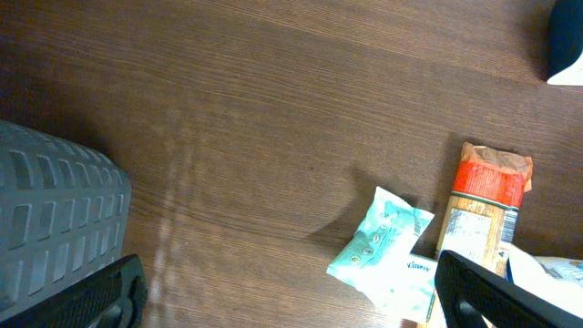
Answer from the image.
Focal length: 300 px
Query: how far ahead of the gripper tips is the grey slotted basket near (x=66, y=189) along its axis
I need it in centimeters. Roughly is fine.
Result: 12 cm from the fingertips.
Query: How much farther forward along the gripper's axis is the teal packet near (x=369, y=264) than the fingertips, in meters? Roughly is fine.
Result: Approx. 0.18 m.
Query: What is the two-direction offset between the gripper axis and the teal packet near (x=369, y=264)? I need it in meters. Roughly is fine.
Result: Shift 0.09 m right and 0.18 m down.
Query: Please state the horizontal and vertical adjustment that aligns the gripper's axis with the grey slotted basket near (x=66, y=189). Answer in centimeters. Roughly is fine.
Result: You'd move 17 cm left and 4 cm down.
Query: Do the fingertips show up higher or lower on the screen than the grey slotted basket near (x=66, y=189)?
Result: In the photo, the fingertips appear lower than the grey slotted basket near (x=66, y=189).
